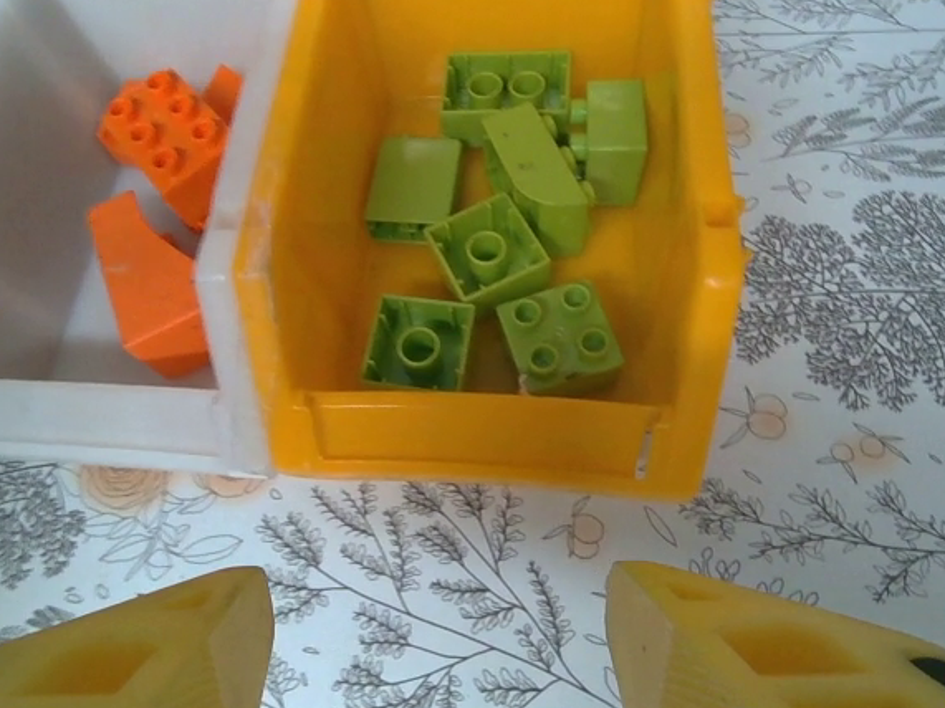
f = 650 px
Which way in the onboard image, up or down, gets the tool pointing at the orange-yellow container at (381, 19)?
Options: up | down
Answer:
up
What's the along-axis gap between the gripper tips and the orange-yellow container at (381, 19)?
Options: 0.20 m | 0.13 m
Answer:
0.20 m
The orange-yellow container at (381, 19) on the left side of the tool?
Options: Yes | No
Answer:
Yes
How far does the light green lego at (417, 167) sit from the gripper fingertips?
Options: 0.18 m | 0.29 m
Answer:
0.18 m
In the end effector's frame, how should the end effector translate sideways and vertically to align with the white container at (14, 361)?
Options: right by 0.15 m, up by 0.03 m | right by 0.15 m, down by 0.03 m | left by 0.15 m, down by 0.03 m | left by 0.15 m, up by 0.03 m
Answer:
left by 0.15 m, down by 0.03 m
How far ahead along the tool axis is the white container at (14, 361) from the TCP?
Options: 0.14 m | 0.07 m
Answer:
0.14 m
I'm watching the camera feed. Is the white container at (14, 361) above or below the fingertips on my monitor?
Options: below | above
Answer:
above
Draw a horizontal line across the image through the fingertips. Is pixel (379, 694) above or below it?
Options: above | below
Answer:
below
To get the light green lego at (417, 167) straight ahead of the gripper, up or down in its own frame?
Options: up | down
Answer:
up
